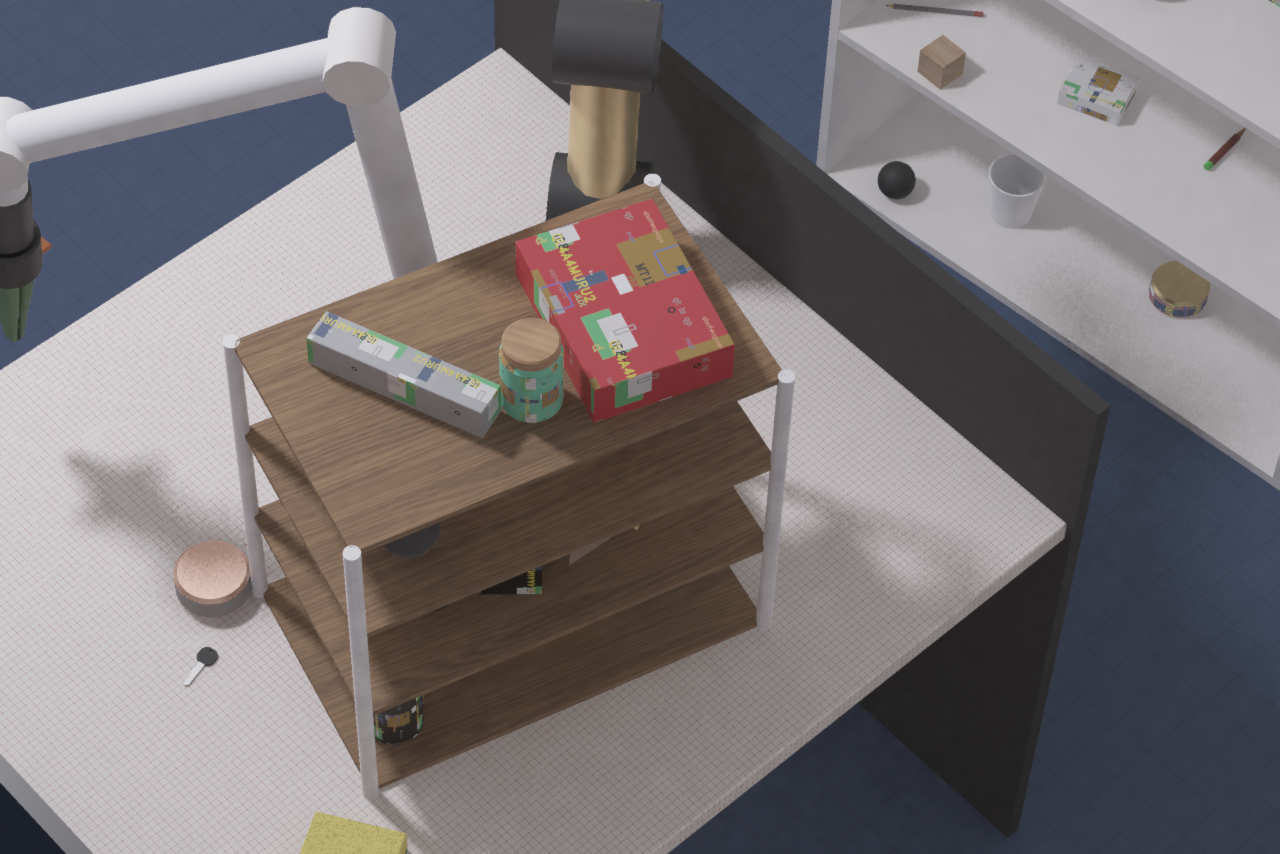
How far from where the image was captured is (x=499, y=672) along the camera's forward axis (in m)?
3.803

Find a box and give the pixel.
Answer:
(404, 374)

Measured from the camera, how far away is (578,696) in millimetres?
3786

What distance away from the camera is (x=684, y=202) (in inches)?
166.26

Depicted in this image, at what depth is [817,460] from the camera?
399.5cm

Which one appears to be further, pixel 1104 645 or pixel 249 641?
pixel 1104 645

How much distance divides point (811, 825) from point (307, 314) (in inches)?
51.02

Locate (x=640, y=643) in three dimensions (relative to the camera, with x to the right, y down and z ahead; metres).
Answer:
(0.001, 0.239, 3.829)

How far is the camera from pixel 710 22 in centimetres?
535.8

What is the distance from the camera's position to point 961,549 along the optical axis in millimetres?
3925

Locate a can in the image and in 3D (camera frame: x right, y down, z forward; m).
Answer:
(212, 579), at (-0.473, 0.169, 3.835)

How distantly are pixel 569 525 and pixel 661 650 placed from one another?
0.316 metres

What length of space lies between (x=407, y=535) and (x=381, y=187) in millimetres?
381

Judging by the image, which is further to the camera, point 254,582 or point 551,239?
point 254,582

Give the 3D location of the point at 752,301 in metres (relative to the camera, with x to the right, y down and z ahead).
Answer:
(0.134, -0.150, 4.133)

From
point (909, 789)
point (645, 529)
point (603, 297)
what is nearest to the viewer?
point (603, 297)

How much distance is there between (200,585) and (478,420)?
556mm

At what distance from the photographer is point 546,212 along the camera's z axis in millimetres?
4052

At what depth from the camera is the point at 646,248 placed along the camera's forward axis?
352.1 cm
